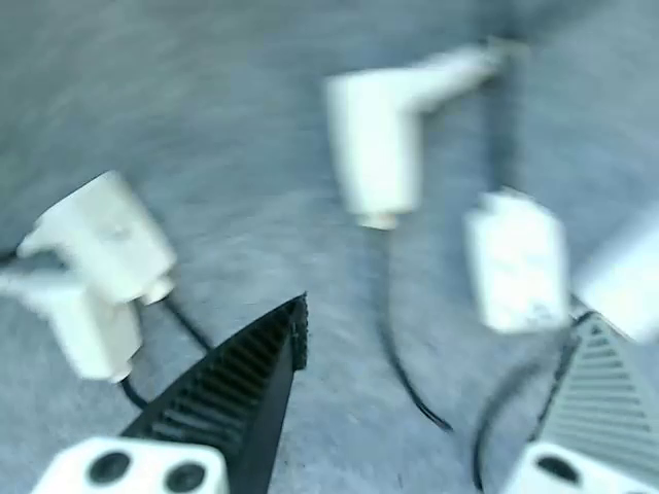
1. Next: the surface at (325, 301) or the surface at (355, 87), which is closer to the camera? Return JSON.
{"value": "surface at (355, 87)"}
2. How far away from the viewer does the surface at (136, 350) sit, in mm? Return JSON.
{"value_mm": 223}
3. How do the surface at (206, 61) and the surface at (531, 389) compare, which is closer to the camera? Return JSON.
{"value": "surface at (206, 61)"}
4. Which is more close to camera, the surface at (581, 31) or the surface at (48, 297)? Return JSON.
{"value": "surface at (581, 31)"}
